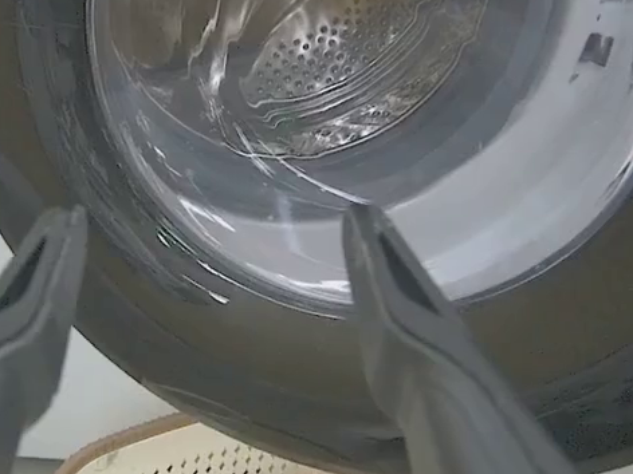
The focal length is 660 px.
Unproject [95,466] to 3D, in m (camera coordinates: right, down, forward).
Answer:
(-0.174, 0.182, 0.513)

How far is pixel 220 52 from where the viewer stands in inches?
18.60

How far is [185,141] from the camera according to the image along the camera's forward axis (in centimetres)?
49.1

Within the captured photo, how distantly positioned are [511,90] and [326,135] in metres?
0.139

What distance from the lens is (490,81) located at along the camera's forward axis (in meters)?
0.501

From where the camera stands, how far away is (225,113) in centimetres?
49.6

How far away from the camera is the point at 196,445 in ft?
1.883

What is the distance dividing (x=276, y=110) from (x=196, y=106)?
6.2cm

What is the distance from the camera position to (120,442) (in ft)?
1.716

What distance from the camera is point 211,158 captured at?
50.2 centimetres

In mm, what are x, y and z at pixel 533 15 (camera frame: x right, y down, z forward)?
(149, -154, 469)

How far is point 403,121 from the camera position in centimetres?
51.8

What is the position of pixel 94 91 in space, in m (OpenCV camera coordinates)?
(-0.152, -0.099, 0.430)

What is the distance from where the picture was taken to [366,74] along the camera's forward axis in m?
0.500
